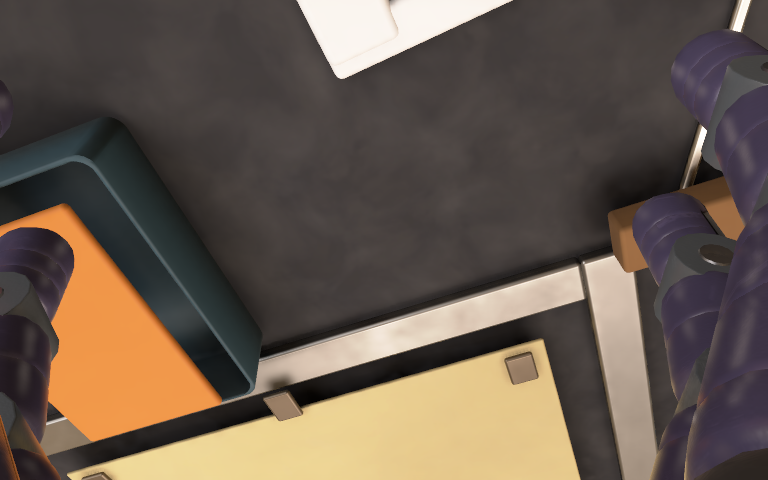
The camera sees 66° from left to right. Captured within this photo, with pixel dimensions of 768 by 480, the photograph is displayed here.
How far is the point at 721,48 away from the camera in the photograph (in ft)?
0.421

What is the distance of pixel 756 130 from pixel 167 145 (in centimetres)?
29.2

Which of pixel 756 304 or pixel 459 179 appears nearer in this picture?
pixel 756 304

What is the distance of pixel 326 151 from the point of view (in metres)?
0.332

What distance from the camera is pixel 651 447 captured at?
0.498 meters

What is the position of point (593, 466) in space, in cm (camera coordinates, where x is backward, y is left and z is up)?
(-52.6, -18.7, -20.3)

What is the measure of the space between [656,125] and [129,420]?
1.160ft

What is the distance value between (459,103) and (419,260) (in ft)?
0.354

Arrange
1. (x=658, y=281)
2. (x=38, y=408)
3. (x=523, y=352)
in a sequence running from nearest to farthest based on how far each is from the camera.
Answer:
(x=38, y=408) → (x=658, y=281) → (x=523, y=352)

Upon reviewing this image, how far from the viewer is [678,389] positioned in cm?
12.0

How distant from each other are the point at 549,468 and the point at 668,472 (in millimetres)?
435

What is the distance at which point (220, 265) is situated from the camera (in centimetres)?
37.4

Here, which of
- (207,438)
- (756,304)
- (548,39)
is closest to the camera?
(756,304)

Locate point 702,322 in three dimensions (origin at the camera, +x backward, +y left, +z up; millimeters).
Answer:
(-122, -66, -17)

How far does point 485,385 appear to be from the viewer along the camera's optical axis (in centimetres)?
42.8

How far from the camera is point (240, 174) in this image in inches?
13.29

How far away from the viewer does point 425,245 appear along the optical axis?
37.4cm

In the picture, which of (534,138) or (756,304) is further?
(534,138)

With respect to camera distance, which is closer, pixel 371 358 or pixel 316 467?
pixel 371 358

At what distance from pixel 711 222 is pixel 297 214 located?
0.803 feet

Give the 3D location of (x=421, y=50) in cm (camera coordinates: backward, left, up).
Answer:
(-30.3, -1.9, 9.8)

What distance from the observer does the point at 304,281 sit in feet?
1.264

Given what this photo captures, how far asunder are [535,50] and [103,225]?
0.867 feet
